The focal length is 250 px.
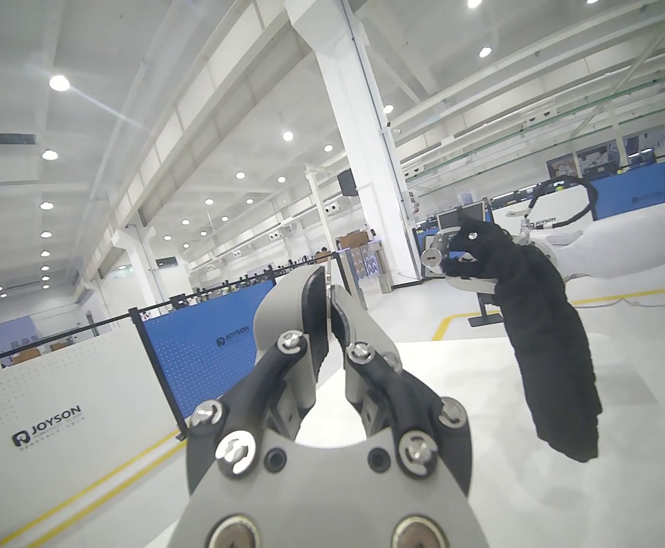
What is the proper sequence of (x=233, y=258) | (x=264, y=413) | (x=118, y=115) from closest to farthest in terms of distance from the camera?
1. (x=264, y=413)
2. (x=118, y=115)
3. (x=233, y=258)

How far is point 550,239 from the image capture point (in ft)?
1.06

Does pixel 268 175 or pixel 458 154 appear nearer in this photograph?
pixel 458 154

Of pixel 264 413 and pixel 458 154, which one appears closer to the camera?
pixel 264 413

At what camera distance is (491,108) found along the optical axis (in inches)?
178.44

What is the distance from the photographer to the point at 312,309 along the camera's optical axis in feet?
0.37

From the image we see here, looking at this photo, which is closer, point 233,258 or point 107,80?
point 107,80

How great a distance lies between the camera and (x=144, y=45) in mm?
3586

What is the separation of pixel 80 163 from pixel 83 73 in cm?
193.5

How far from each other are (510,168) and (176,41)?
650.0cm

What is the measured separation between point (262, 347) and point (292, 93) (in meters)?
5.82

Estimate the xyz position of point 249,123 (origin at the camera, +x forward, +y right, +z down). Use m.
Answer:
(4.939, -1.617, -3.306)

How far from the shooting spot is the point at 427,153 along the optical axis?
5321mm

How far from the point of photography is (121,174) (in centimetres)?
548.6

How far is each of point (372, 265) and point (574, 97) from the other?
4630mm

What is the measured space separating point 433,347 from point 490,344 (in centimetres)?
13.5

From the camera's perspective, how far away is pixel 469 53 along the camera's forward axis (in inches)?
150.30

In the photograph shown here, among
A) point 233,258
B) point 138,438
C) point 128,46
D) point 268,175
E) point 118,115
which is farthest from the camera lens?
point 233,258

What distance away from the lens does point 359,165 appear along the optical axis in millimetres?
4476

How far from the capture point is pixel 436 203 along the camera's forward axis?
5.48 meters

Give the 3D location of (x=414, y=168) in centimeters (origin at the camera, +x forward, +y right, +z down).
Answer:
(555.1, 193.8, -265.9)

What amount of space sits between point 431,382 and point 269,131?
19.806 ft

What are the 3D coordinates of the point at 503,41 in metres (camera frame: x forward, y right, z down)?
(3.480, 2.718, -3.825)
